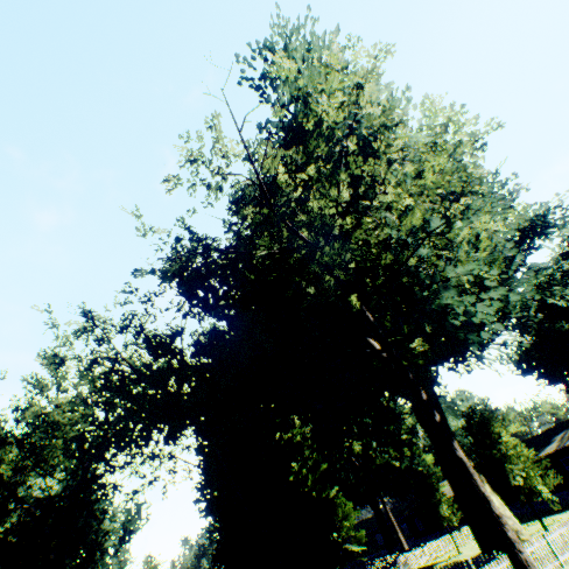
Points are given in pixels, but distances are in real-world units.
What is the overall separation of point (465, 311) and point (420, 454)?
49794 millimetres

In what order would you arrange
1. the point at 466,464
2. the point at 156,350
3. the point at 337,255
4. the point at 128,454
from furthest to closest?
the point at 128,454
the point at 156,350
the point at 337,255
the point at 466,464

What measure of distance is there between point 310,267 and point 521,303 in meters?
16.5

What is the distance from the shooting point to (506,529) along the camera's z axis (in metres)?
11.7

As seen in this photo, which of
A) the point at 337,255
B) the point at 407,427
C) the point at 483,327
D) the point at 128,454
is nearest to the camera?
the point at 337,255

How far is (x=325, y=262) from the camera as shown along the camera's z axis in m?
14.5

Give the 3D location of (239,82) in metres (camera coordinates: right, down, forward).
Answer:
(-3.22, -14.48, 26.55)

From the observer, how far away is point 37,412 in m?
26.3

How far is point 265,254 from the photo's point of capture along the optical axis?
14.1m

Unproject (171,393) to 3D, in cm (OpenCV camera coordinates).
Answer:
(-566, 543, 1861)

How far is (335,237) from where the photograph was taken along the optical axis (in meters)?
20.2

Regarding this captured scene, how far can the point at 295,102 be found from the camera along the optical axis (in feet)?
69.2

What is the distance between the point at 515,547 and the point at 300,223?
12591 mm

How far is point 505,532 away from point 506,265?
16085 mm

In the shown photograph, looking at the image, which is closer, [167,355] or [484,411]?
[167,355]

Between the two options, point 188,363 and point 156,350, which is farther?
point 156,350

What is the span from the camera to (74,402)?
20.9 meters

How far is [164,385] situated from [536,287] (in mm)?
38118

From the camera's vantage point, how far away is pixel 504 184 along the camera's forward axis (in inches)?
1469

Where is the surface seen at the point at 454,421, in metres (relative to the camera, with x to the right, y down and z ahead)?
(31.54, 25.36, 70.11)

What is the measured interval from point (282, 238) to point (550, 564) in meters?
18.2

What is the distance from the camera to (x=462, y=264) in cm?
1639

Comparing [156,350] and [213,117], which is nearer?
[213,117]
